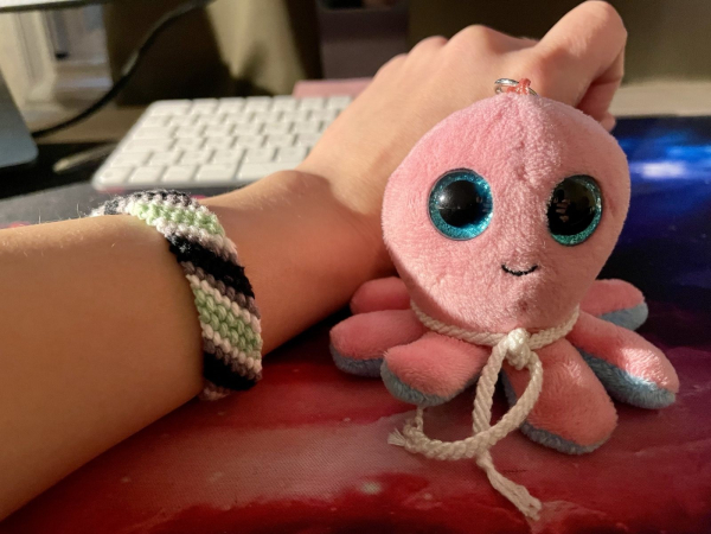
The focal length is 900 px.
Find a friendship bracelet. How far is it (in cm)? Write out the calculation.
Location: (205, 285)
Edge pixels: (160, 190), (252, 385)
Size in the image = √((252 - 160)² + (385 - 190)²) = 216 px
True size ≈ 6.2 cm
Depth = focal length × true size / size in the image = 900 × 6.2 / 216 = 25.8 cm
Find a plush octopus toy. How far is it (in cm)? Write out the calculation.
Location: (508, 284)
Edge pixels: (505, 91), (523, 512)
Size in the image = √((523 - 505)² + (512 - 91)²) = 421 px
True size ≈ 11.4 cm
Depth = focal length × true size / size in the image = 900 × 11.4 / 421 = 24.4 cm
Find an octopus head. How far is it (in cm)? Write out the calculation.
Location: (506, 213)
Edge pixels: (411, 291), (606, 132)
Size in the image = √((606 - 411)² + (291 - 132)²) = 252 px
True size ≈ 6.7 cm
Depth = focal length × true size / size in the image = 900 × 6.7 / 252 = 23.9 cm
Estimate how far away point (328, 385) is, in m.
0.27
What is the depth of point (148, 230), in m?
0.27
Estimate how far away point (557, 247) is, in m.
0.24
